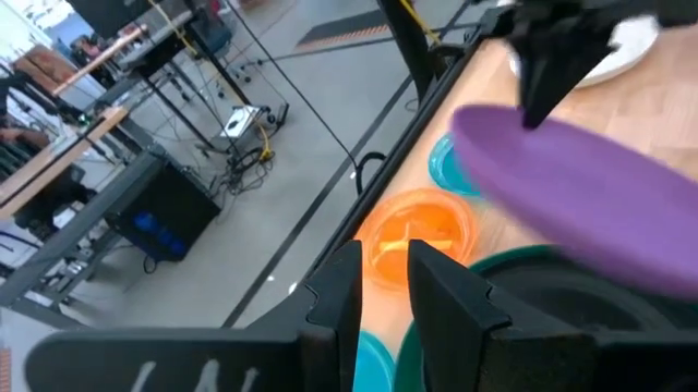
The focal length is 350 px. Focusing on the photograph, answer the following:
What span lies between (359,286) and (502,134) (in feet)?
0.830

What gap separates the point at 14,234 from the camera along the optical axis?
2.590m

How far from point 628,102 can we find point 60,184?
306.0 centimetres

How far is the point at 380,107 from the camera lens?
8.290 feet

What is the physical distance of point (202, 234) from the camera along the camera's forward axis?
8.128ft

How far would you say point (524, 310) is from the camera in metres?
0.064

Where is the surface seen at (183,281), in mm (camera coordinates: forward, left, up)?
(2218, 1062, -519)

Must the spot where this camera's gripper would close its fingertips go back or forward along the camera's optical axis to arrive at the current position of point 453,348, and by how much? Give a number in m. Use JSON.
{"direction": "back", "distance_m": 0.037}

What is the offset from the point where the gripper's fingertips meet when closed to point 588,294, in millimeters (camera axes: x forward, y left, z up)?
(189, -192, -62)

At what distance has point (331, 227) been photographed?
6.347 ft

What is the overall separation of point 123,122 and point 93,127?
0.216 meters

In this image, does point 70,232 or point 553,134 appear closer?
point 553,134

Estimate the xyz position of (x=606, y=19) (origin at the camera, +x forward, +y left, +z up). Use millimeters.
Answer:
(217, -158, 112)

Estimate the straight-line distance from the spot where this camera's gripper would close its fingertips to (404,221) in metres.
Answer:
0.381

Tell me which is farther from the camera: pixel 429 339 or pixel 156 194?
pixel 156 194

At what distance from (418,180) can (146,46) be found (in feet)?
8.523

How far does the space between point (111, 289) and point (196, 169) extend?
43.89 inches

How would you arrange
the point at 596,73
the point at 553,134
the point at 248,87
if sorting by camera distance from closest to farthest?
the point at 553,134, the point at 596,73, the point at 248,87

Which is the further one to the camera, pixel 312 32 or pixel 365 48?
pixel 312 32

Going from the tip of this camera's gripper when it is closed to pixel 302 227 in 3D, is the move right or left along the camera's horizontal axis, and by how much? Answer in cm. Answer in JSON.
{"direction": "left", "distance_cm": 29.4}

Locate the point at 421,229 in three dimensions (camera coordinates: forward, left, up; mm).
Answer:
(465, -91, -39)

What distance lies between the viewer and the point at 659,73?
45.1cm

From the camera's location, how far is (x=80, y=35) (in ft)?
11.801

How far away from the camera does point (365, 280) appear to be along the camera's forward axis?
1.488 feet

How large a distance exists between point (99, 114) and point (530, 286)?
2.721 meters

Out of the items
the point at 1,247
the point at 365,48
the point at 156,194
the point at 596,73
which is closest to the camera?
the point at 596,73

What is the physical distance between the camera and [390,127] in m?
2.304
